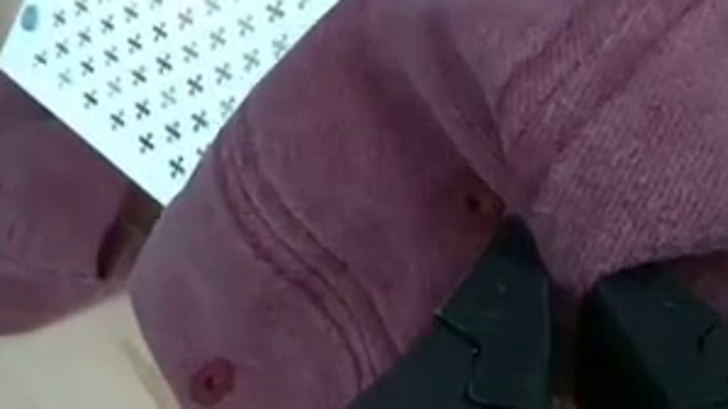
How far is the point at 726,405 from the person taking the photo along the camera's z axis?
0.06 m

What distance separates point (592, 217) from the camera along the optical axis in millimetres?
102

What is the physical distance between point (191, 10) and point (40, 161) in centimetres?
18.2

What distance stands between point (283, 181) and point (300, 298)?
0.02m

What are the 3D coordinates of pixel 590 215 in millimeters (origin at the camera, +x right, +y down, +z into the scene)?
(30, 2, 102)

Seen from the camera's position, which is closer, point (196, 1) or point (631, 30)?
point (631, 30)

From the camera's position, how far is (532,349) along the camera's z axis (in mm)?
68

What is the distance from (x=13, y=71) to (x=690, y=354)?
0.28 metres

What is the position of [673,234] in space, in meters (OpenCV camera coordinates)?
(0.040, 0.004, 0.097)

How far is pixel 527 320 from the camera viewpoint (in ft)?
0.24

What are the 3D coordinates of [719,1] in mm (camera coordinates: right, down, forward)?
(51, -29, 104)

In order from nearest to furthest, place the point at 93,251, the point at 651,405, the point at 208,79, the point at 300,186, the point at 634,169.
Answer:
the point at 651,405, the point at 634,169, the point at 300,186, the point at 208,79, the point at 93,251

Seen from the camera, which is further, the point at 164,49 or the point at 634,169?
the point at 164,49

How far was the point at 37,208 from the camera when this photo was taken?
392mm

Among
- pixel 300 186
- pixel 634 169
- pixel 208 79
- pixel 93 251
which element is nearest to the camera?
pixel 634 169

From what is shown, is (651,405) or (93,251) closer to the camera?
(651,405)

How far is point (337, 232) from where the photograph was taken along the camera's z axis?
0.14 m

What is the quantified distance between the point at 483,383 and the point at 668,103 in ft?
0.18

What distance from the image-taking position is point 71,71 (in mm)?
280

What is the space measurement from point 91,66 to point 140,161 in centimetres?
4.3

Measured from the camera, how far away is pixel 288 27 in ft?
0.74

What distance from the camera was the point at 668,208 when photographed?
9.7cm
